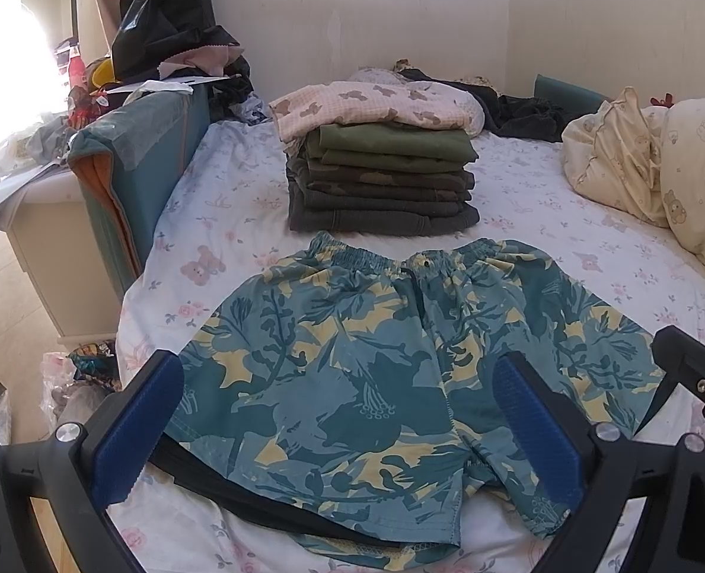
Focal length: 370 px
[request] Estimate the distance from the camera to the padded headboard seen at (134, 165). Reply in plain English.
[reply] Its depth is about 39.7 cm.
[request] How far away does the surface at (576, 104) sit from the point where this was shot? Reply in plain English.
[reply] Looks like 112.6 cm.
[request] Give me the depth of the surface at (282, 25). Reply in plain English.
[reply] The camera is 122.3 cm from the surface at (282, 25).
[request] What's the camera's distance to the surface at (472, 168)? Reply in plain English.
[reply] I'd estimate 84.1 cm.
